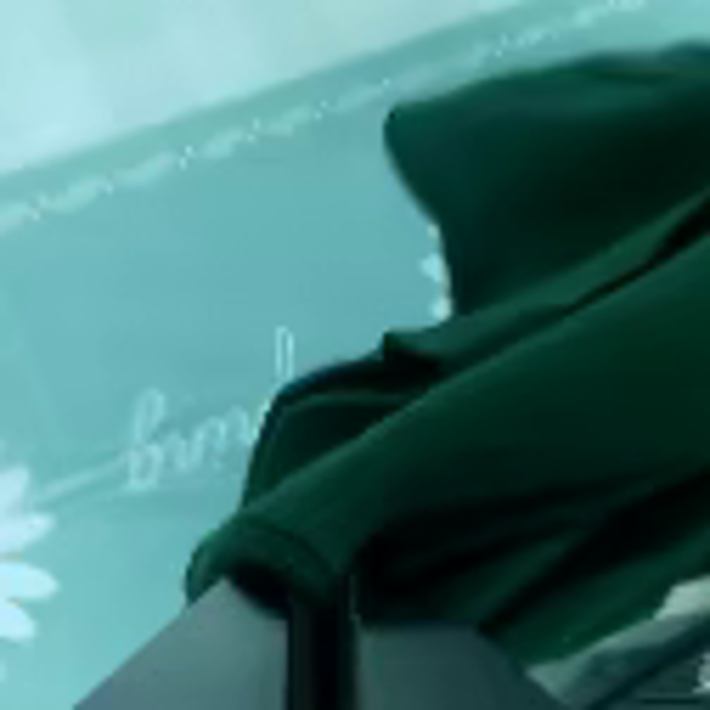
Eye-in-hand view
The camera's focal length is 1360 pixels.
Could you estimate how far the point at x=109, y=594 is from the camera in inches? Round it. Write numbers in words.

twenty-one inches

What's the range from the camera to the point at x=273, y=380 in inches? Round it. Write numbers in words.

twenty-three inches

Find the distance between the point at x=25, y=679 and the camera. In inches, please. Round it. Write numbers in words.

twenty inches

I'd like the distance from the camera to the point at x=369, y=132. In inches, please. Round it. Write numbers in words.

twenty-four inches

